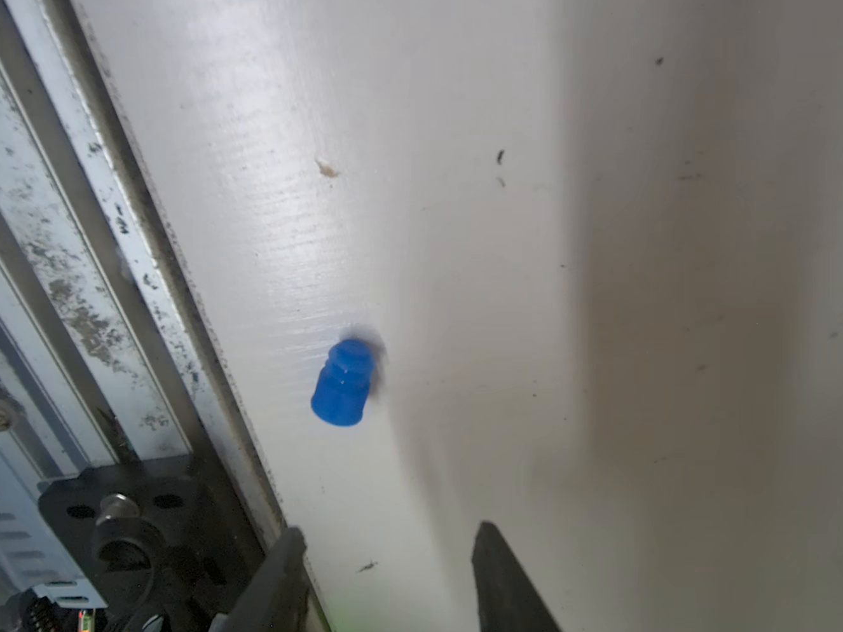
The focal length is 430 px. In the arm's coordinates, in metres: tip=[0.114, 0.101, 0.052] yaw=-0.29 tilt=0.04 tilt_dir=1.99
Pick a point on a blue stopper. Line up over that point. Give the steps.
Blue stopper: pixel (341, 390)
Where the gripper would land: (385, 404)
Gap right in the image ≈ -0.012 m
Gap up in the image ≈ 0.015 m
Image right, in the arm's axes = (cos(yaw), sin(yaw)) = (cos(-0.29), sin(-0.29)) = (0.958, -0.286)
Image up, in the arm's axes = (-sin(yaw), cos(yaw)) = (0.286, 0.958)
Move = gap right * image right + gap up * image up = -0.012 * (0.958, -0.286) + 0.015 * (0.286, 0.958) = (-0.007, 0.018) m
Goal = tip + move = (0.114, 0.101) + (-0.007, 0.018) = (0.107, 0.119) m
Length of the move = sqrt((-0.007)^2 + 0.018^2) = 0.019 m
Already lined up (within 0.02 m)? 0.019 < 0.02, so yes
